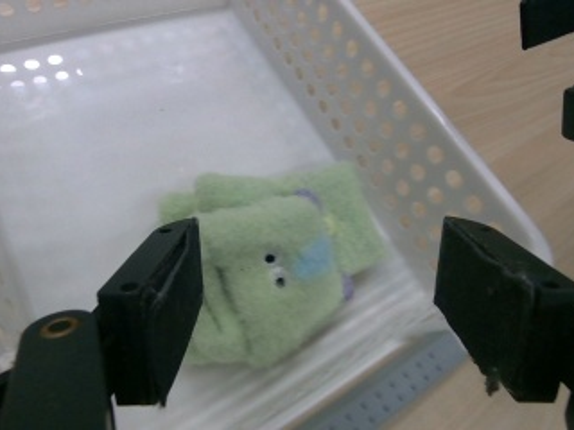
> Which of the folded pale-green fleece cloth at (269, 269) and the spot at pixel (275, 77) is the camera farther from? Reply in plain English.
The spot at pixel (275, 77) is further away.
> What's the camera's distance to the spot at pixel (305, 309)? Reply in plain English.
Around 16.9 centimeters.
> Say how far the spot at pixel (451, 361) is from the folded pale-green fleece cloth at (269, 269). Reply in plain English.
About 7.8 centimeters.
